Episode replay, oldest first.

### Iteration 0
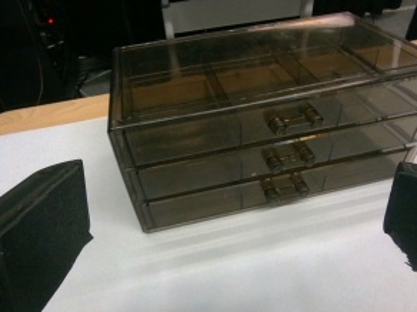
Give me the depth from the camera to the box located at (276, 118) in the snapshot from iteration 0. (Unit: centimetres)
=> 20.4 cm
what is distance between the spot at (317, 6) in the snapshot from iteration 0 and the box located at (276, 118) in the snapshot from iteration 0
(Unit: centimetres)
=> 212.5 cm

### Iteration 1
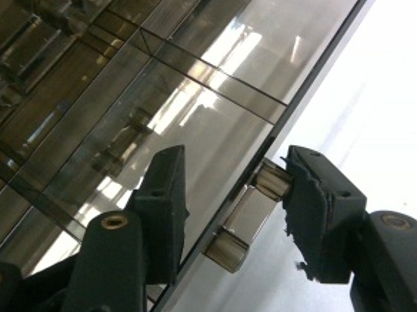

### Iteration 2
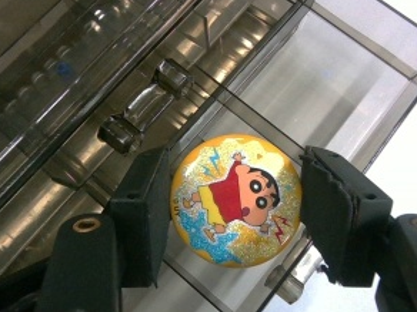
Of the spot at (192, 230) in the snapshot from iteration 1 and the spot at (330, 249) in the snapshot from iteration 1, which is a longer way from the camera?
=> the spot at (192, 230) in the snapshot from iteration 1
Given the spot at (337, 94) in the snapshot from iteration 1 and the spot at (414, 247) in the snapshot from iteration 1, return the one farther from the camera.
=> the spot at (337, 94) in the snapshot from iteration 1
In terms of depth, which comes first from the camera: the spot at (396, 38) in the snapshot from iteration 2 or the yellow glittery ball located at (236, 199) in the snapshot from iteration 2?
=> the yellow glittery ball located at (236, 199) in the snapshot from iteration 2
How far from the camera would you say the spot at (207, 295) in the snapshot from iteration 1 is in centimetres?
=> 13.5 cm
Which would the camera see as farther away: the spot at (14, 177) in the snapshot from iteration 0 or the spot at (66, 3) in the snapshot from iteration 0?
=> the spot at (66, 3) in the snapshot from iteration 0
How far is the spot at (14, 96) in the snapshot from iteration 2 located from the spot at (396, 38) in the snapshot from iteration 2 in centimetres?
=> 24.7 cm
